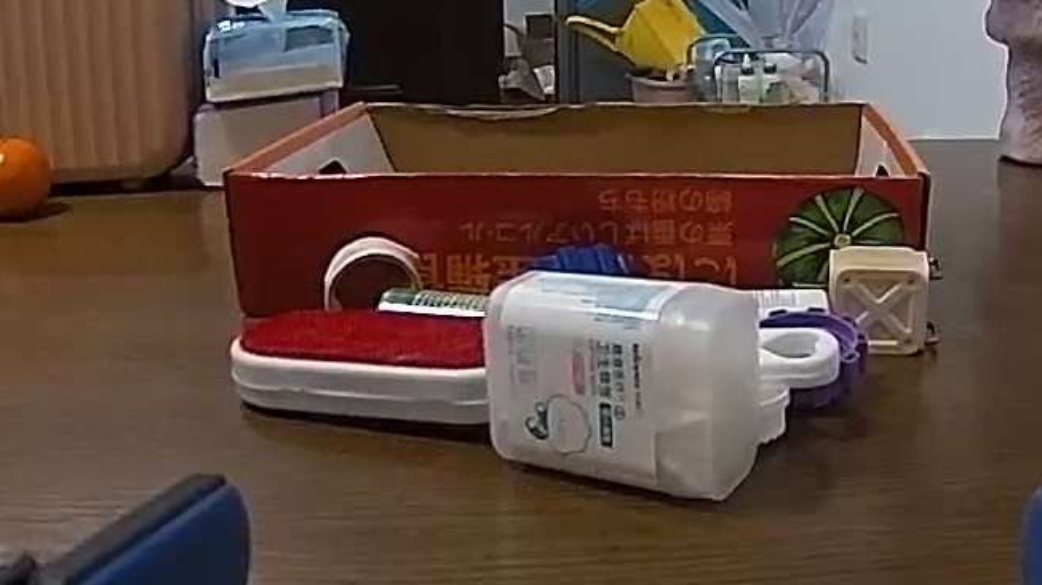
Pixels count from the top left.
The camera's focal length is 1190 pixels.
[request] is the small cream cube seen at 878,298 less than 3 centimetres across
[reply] no
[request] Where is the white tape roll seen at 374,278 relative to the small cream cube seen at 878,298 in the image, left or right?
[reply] left
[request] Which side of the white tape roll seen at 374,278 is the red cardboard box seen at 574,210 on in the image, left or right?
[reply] right
